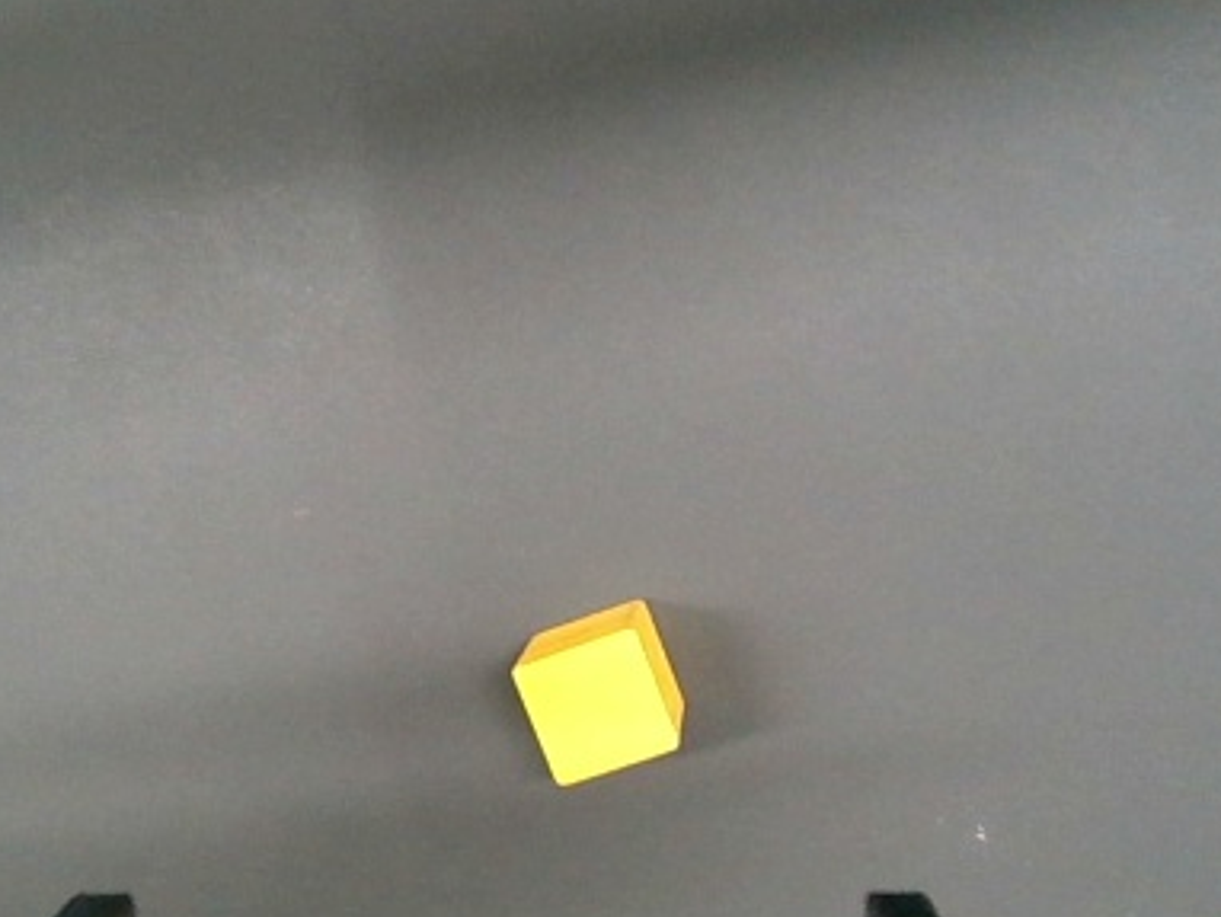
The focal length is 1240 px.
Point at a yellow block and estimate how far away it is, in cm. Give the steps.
Location: (596, 678)
Opposite edges: (530, 717), (669, 670)
Size in the image = √((669 - 530)² + (717 - 670)²) = 147 px
True size ≈ 5.6 cm
Distance from the camera = focal length × true size / size in the image = 1240 × 5.6 / 147 = 47.2 cm
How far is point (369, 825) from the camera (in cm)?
54.1
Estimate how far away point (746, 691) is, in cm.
50.9
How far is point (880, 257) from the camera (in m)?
0.477
